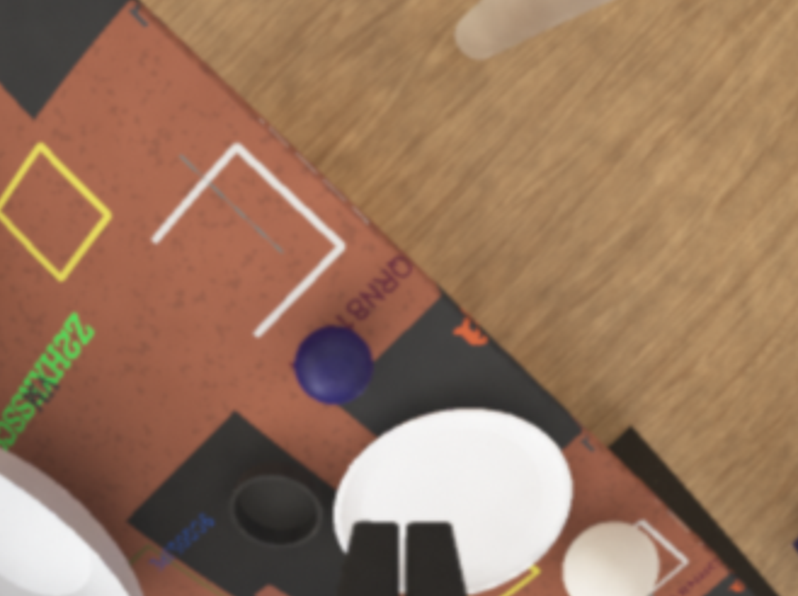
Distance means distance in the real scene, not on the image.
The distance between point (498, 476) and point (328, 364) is 14.7 cm.
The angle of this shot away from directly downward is 17°.
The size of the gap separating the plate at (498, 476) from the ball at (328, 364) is 3.6 cm.
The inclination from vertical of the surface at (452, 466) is 90°.
